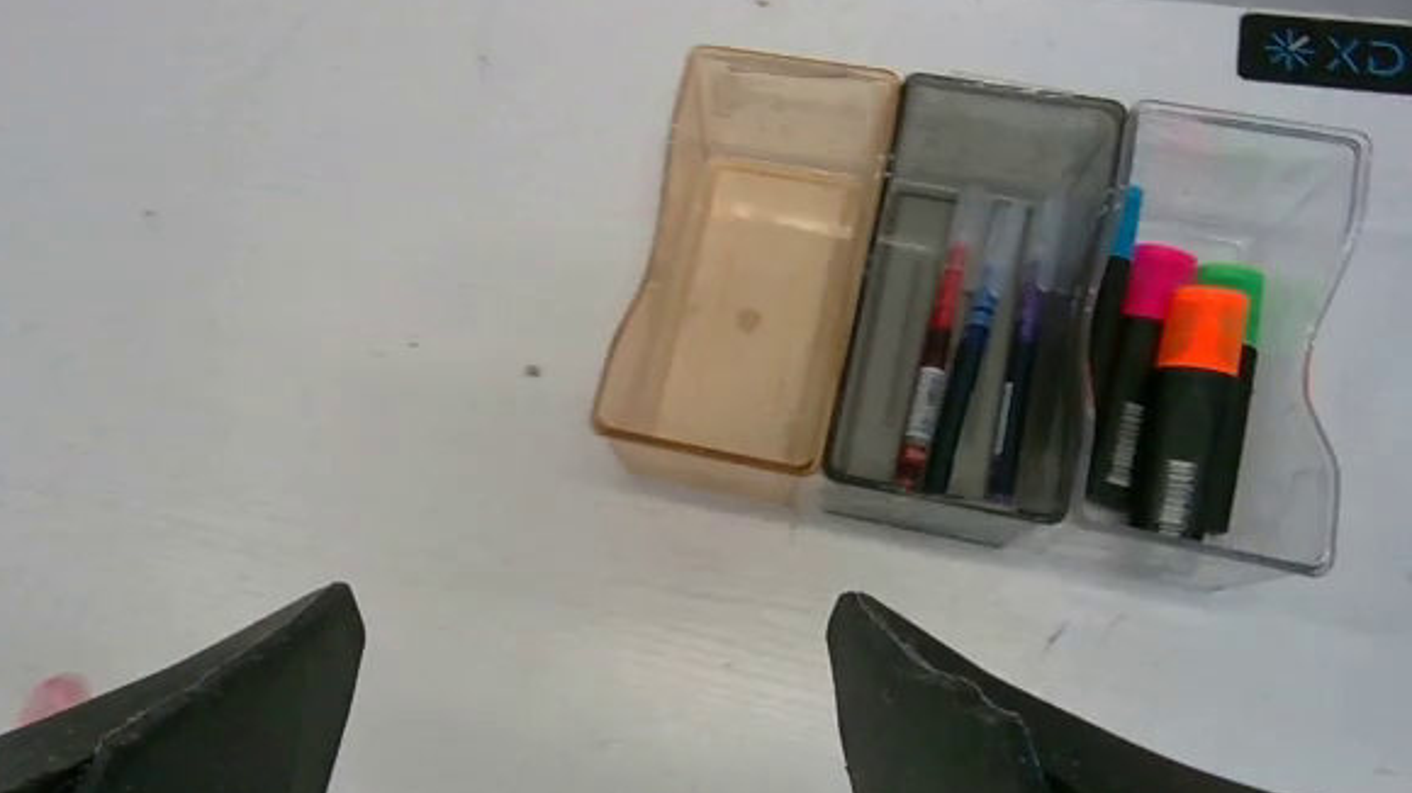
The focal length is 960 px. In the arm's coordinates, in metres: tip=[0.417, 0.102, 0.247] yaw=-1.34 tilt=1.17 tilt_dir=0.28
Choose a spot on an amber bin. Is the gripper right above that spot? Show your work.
Amber bin: at (726, 353)
Spot straight below the gripper: (690, 716)
Offset right in the picture ≈ 0.017 m
Offset up in the picture ≈ 0.148 m
Picture right, in the arm's axes = (cos(yaw), sin(yaw)) = (cos(-1.34), sin(-1.34)) = (0.229, -0.973)
Picture up, in the arm's axes = (-sin(yaw), cos(yaw)) = (0.973, 0.229)
Move = offset right · picture right + offset up · picture up = 0.017 · (0.229, -0.973) + 0.148 · (0.973, 0.229) = (0.148, 0.017) m
Goal = tip + move = (0.417, 0.102) + (0.148, 0.017) = (0.565, 0.119) m
Distance to move = √(0.148² + 0.017²) = 0.149 m
Lined up (within 0.02 m)? 0.149 ≥ 0.02, so no
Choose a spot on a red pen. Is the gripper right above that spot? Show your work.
Red pen: at (970, 215)
Spot straight below the gripper: (690, 716)
Offset right in the picture ≈ 0.121 m
Offset up in the picture ≈ 0.204 m
Picture right, in the arm's axes = (cos(yaw), sin(yaw)) = (cos(-1.34), sin(-1.34)) = (0.229, -0.973)
Picture up, in the arm's axes = (-sin(yaw), cos(yaw)) = (0.973, 0.229)
Move = offset right · picture right + offset up · picture up = 0.121 · (0.229, -0.973) + 0.204 · (0.973, 0.229) = (0.226, -0.071) m
Goal = tip + move = (0.417, 0.102) + (0.226, -0.071) = (0.643, 0.031) m
Distance to move = √(0.226² + (-0.071)²) = 0.237 m
Lined up (within 0.02 m)? 0.237 ≥ 0.02, so no
